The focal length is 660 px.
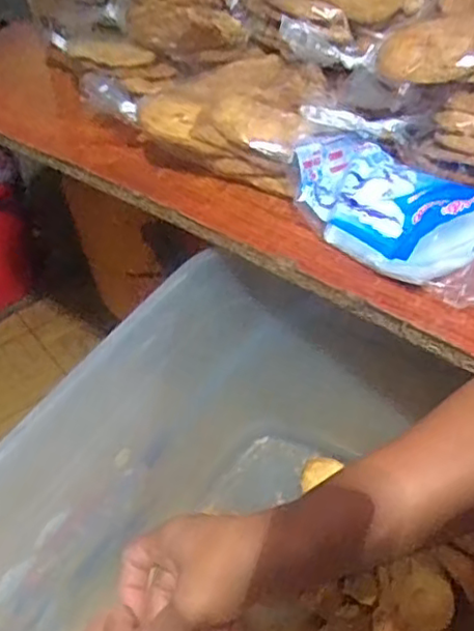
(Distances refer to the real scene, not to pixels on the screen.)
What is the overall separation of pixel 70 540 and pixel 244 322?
218 mm

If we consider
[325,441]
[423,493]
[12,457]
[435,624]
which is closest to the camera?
[423,493]

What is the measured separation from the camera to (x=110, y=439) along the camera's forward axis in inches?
19.98

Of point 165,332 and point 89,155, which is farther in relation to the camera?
point 89,155

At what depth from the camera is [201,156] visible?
0.542 meters

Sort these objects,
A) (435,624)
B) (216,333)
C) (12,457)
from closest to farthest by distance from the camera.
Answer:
(12,457) → (435,624) → (216,333)

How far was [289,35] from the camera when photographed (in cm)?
53.2

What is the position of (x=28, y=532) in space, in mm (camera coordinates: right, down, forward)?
(-142, 149, 463)

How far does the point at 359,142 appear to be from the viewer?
0.523 metres

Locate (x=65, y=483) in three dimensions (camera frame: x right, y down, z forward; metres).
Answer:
(-0.120, 0.120, 0.477)

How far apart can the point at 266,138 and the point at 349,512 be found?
0.299m

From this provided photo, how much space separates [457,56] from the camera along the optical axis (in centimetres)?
46.9

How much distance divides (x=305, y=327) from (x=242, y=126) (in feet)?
0.546

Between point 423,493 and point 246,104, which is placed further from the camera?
point 246,104

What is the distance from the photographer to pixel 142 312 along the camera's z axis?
501mm

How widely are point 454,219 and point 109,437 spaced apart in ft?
0.972

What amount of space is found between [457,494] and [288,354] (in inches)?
10.90

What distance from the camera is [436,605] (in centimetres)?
49.4

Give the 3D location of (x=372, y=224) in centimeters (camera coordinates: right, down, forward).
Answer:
(9.5, -6.3, 45.8)

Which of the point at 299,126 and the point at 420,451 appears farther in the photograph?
the point at 299,126

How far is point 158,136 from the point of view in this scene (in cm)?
54.6

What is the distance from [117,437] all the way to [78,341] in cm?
95.9

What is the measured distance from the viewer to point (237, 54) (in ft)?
2.031
